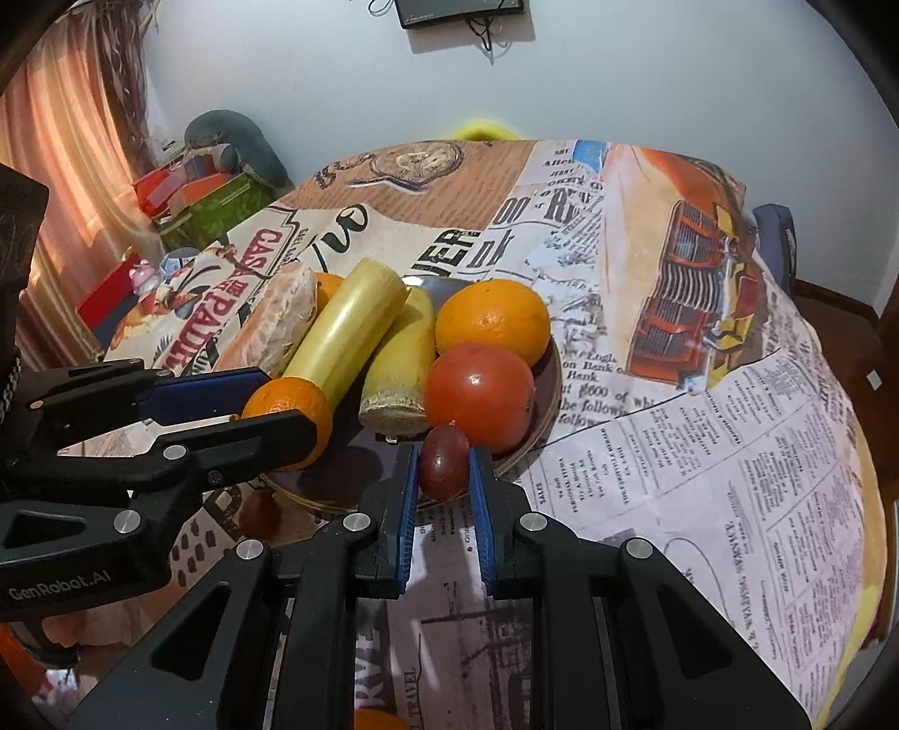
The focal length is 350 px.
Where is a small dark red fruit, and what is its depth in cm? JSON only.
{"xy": [443, 460], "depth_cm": 11.7}
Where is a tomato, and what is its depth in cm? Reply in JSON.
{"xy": [478, 389], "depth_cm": 13.4}
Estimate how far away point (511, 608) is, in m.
0.117
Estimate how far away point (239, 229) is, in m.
0.375
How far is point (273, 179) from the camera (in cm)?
123.8
